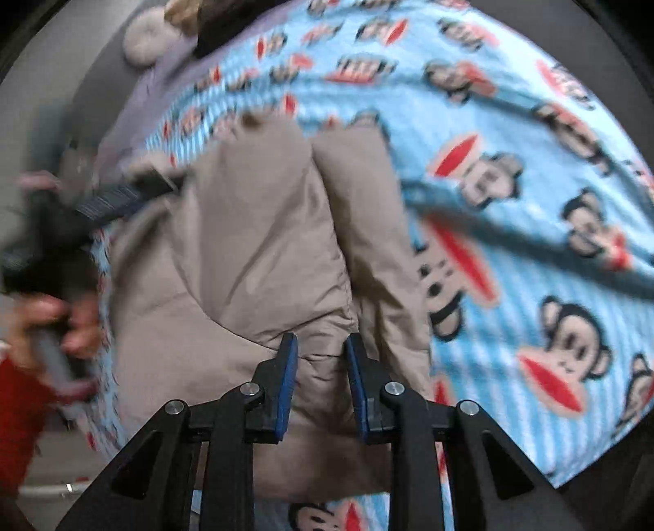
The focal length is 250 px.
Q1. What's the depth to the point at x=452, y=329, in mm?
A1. 153 millimeters.

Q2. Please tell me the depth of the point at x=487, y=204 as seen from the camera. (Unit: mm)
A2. 154 millimeters.

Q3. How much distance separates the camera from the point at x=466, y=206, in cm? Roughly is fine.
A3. 16 centimeters.

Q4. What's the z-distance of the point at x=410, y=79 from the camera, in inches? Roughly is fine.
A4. 7 inches.

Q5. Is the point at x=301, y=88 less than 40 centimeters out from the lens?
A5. Yes.

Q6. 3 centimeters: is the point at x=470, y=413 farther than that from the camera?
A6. Yes.

